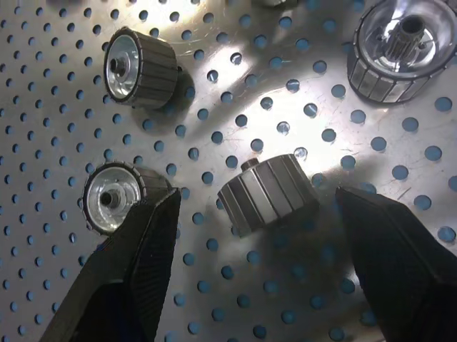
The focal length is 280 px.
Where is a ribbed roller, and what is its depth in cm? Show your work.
Pixel: (267, 193)
Edges: (227, 214), (305, 175)
Size in the image = √((305 − 227)² + (214 − 175)²) = 87 px
Actual size ≈ 3.5 cm
Distance = focal length × actual size / size in the image = 280 × 3.5 / 87 = 11.3 cm
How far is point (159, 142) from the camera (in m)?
0.156
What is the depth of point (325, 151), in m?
0.127
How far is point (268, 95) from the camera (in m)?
0.138
